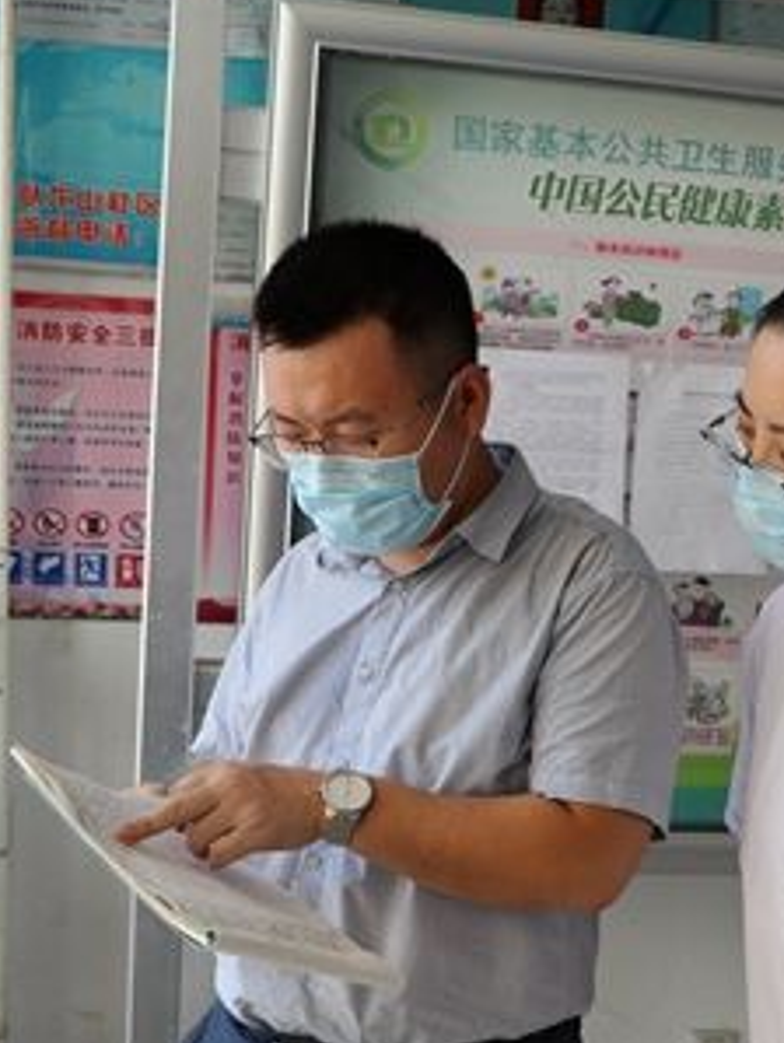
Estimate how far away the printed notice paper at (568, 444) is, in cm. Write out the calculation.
Edge pixels: (612, 354), (613, 519)
Physical size ≈ 23.2 cm
Size in pixels = sqrt((613 - 612)^2 + (519 - 354)^2) = 165 px
Focal length ≈ 1610 px
Distance from the camera = focal length * physical size / size in pixels = 1610 * 23.2 / 165 = 226.4 cm
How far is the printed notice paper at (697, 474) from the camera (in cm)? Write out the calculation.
Edge pixels: (697, 361), (697, 575)
Physical size ≈ 30.9 cm
Size in pixels = 575 - 361 = 214 px
Distance from the camera = focal length * physical size / size in pixels = 1610 * 30.9 / 214 = 232.5 cm
